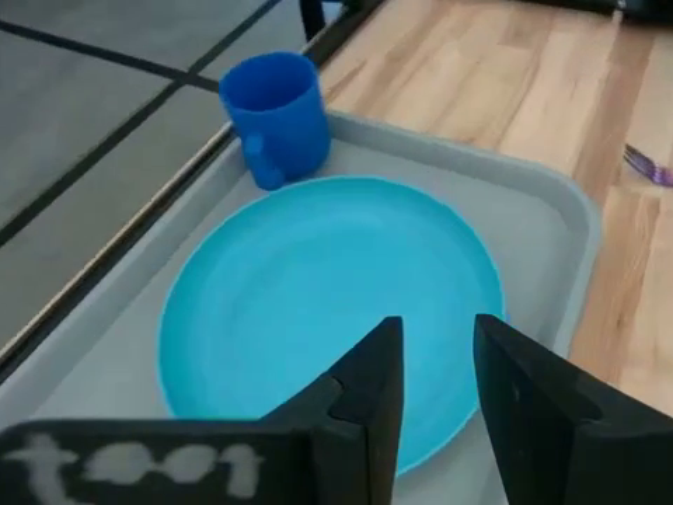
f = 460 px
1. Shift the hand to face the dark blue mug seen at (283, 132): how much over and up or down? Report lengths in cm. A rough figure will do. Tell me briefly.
Move the gripper 12 cm left and 2 cm up.
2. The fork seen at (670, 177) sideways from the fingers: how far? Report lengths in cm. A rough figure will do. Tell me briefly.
It comes to 25 cm right.
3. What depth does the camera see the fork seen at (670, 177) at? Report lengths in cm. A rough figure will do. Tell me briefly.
43 cm from the camera.
